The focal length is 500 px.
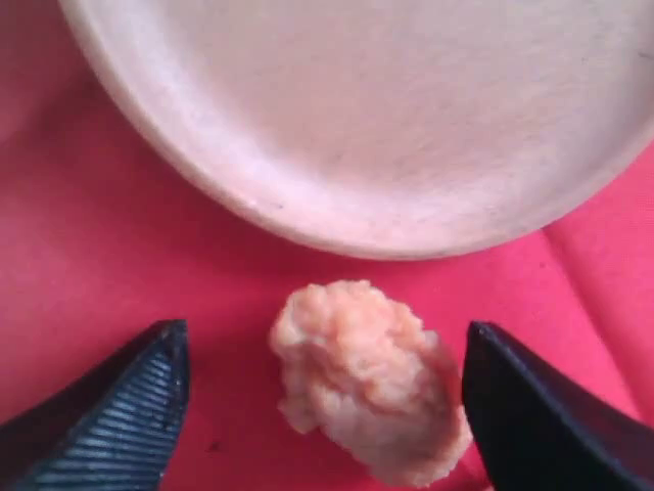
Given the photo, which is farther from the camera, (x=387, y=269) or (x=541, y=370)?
(x=387, y=269)

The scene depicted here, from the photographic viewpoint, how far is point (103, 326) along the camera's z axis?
122 mm

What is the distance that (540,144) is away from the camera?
0.399 feet

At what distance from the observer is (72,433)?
0.232 feet

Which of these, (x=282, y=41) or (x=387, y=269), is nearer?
(x=282, y=41)

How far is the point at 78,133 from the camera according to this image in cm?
11.0

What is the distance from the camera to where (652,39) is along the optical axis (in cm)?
11.9

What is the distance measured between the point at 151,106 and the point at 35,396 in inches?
3.08

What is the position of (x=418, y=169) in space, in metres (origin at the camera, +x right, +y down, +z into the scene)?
(0.022, -0.013, 0.120)

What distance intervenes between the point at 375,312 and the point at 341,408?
22 mm

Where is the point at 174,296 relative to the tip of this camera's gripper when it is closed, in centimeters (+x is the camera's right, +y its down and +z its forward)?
(-3.9, -1.4, 0.4)

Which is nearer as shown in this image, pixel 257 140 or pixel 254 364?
pixel 257 140

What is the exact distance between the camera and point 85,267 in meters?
0.117

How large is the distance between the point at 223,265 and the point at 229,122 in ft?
0.121

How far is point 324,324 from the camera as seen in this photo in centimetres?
10.8

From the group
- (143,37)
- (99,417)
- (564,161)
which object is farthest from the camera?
(564,161)

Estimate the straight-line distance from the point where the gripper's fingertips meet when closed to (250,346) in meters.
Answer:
0.024

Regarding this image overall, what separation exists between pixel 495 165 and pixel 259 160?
57 millimetres

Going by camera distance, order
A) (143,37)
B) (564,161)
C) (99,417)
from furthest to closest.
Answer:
(564,161)
(143,37)
(99,417)

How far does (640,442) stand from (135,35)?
0.107 meters

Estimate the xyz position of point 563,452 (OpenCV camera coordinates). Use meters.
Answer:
(0.035, 0.034, 0.076)

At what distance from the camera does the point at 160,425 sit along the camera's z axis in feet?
0.335

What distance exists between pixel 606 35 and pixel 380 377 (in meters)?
0.096

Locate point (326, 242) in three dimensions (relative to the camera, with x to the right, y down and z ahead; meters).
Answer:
(0.000, 0.004, 0.111)

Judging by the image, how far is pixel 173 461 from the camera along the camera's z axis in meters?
0.135

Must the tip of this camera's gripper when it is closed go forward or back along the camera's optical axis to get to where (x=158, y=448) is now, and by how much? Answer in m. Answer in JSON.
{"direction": "back", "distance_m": 0.018}

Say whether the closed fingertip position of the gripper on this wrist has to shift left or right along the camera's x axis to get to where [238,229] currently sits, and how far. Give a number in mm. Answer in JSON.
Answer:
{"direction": "left", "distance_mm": 23}
